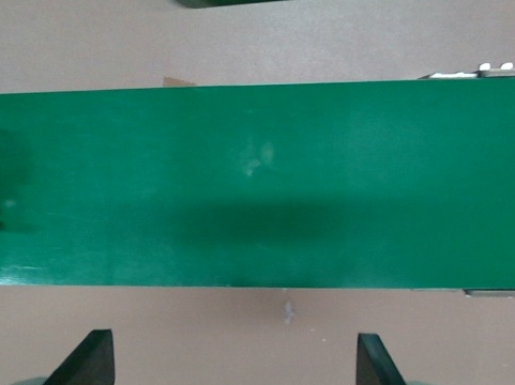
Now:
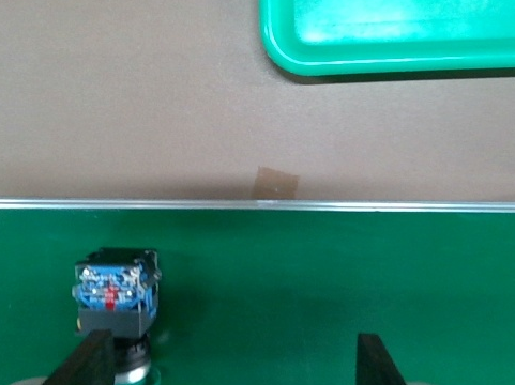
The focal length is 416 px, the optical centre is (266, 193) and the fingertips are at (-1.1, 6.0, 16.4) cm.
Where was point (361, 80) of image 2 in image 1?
[240, 2]
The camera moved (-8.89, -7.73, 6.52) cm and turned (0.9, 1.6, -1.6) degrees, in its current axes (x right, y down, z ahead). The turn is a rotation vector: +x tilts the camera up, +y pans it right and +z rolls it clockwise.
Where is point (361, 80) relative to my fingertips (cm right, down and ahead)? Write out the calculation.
Match in image 1: (240, 2)
Lens distortion: small
Without the rotation = (240, 2) rotated by (-0.9, -1.6, 1.6) degrees = (234, 9)
Parallax in x = 234 - 361 = -127 px
Pixels from centre = 234 - 266 = -32 px
Depth = (focal length * move right - pixels from centre * move ahead) / parallax = (416 * (-8.89) - (-32) * 6.52) / (-127) = (-3698.24 - (-208.64)) / (-127) = -3489.6 / (-127) = 27.5 cm
Right of the camera = (x - centre x) * depth / focal length = (361 - 266) * 27.5 / 416 = 6.3 cm
Down from the camera = (y - centre y) * depth / focal length = (80 - 193) * 27.5 / 416 = -7.5 cm
Offset = (right, down, depth) - fingertips = (6.3, -7.5, 27.5) - (-1.1, 6.0, 16.4) = (7.4, -13.5, 11.1) cm
Is that point where the fingertips would close? no
